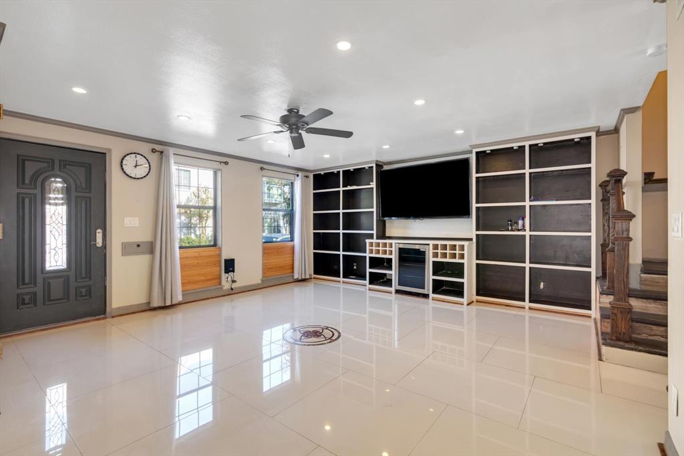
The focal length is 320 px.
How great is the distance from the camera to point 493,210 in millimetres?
5570

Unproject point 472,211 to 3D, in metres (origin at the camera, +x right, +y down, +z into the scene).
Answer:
(2.27, -0.28, 5.54)

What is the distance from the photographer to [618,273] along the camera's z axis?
119 inches

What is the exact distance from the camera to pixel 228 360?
311 centimetres

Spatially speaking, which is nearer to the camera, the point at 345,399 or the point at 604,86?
the point at 345,399

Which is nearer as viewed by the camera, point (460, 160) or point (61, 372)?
point (61, 372)

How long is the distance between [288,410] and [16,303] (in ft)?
12.9

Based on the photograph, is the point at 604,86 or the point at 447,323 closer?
the point at 604,86

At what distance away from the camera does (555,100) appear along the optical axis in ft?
11.5

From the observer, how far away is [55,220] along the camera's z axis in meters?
4.14

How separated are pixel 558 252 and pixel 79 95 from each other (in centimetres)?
662

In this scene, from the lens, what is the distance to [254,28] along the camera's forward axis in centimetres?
222

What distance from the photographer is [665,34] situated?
7.47 ft

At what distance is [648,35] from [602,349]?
2.72 meters

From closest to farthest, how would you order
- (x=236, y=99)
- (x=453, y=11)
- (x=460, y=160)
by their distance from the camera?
(x=453, y=11) → (x=236, y=99) → (x=460, y=160)

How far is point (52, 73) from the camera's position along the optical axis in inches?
112

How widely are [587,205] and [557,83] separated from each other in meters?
2.58

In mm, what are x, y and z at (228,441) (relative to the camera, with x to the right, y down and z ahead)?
(-698, 1307, 1950)

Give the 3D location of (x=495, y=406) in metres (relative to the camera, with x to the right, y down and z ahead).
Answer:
(1.12, 1.30, 2.32)

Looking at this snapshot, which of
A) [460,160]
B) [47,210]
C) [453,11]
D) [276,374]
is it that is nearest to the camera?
[453,11]

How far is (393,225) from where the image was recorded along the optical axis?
692cm

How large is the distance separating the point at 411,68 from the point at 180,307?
190 inches

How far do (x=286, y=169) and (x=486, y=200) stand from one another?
165 inches
